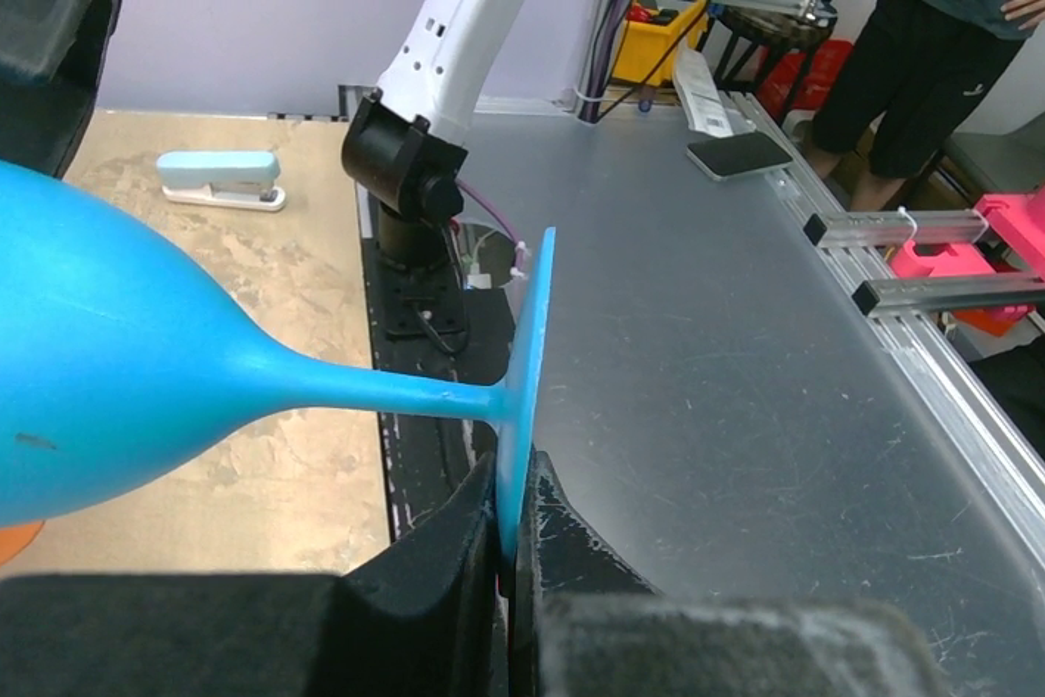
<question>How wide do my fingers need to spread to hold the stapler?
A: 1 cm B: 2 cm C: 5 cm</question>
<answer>C: 5 cm</answer>
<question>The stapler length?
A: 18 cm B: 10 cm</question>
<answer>B: 10 cm</answer>
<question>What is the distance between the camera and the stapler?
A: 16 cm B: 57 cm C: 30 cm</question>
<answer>B: 57 cm</answer>
